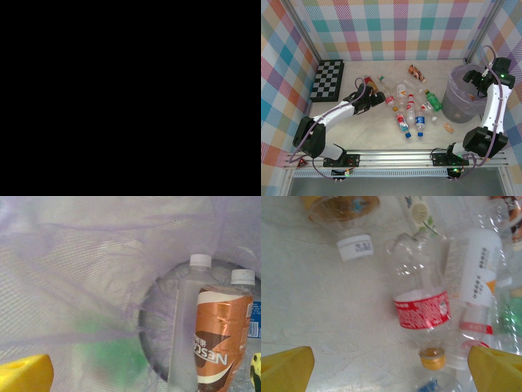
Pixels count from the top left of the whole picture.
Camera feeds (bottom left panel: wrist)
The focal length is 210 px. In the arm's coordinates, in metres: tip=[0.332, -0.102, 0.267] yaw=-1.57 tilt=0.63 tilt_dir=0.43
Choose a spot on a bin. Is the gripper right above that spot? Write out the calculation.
Bin: at (87, 265)
Spot straight below the gripper: (192, 327)
Offset right in the picture ≈ -0.078 m
Offset up in the picture ≈ 0.065 m
Picture right, in the arm's axes = (cos(yaw), sin(yaw)) = (cos(-1.57), sin(-1.57)) = (0.001, -1.000)
Picture up, in the arm's axes = (-sin(yaw), cos(yaw)) = (1.000, 0.001)
Move = offset right × picture right + offset up × picture up = -0.078 × (0.001, -1.000) + 0.065 × (1.000, 0.001) = (0.065, 0.078) m
Target = tip + move = (0.332, -0.102) + (0.065, 0.078) = (0.397, -0.024) m
Length of the move = √(0.065² + 0.078²) = 0.102 m
Lined up (within 0.02 m)? 0.102 ≥ 0.02, so no
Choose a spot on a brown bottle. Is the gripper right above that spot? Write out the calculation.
Brown bottle: at (221, 344)
Spot straight below the gripper: (192, 327)
Offset right in the picture ≈ 0.034 m
Offset up in the picture ≈ -0.011 m
Picture right, in the arm's axes = (cos(yaw), sin(yaw)) = (cos(-1.57), sin(-1.57)) = (0.001, -1.000)
Picture up, in the arm's axes = (-sin(yaw), cos(yaw)) = (1.000, 0.001)
Move = offset right × picture right + offset up × picture up = 0.034 × (0.001, -1.000) + (-0.011) × (1.000, 0.001) = (-0.011, -0.034) m
Target = tip + move = (0.332, -0.102) + (-0.011, -0.034) = (0.321, -0.136) m
Length of the move = √((-0.011)² + (-0.034)²) = 0.036 m
Lined up (within 0.02 m)? 0.036 ≥ 0.02, so no
